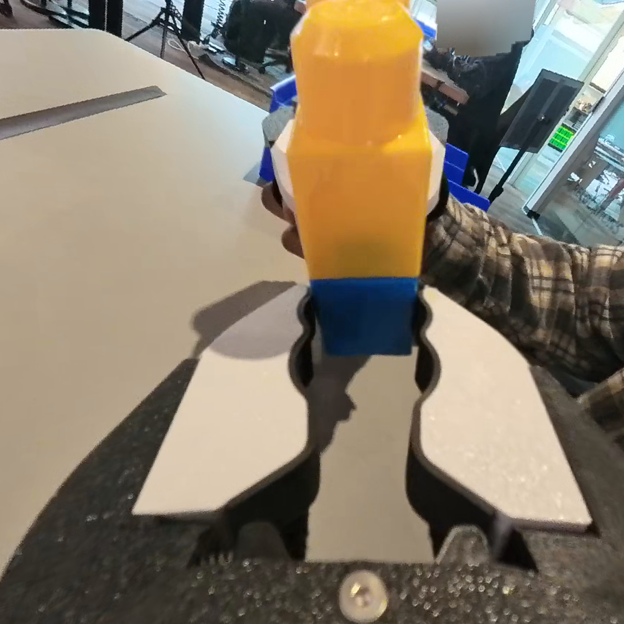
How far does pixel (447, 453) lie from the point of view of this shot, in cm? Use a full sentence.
The estimated depth of pixel (447, 453) from the camera is 6.8cm.
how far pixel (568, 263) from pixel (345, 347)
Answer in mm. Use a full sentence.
distance from pixel (568, 263) to pixel (345, 347) is roughly 384mm
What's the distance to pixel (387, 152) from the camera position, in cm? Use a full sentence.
Pixel (387, 152) has a depth from the camera of 8.5cm.
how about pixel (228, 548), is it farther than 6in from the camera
No.
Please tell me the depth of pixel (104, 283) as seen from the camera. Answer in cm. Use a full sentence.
From the lens, pixel (104, 283) is about 30.1cm away.
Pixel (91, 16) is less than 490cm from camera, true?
Yes.
